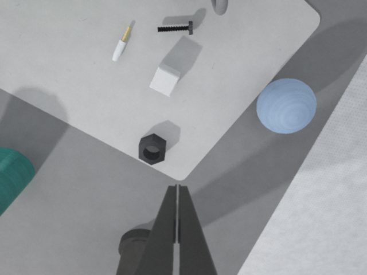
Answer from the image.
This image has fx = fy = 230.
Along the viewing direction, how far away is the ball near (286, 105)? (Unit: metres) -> 0.254 m
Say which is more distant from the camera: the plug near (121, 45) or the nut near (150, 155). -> The nut
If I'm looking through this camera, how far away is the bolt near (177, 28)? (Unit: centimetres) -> 26.5 cm
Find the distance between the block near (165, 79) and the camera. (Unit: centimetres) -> 27.7 cm
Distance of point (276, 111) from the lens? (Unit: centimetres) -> 26.1 cm
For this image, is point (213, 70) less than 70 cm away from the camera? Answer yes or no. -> Yes
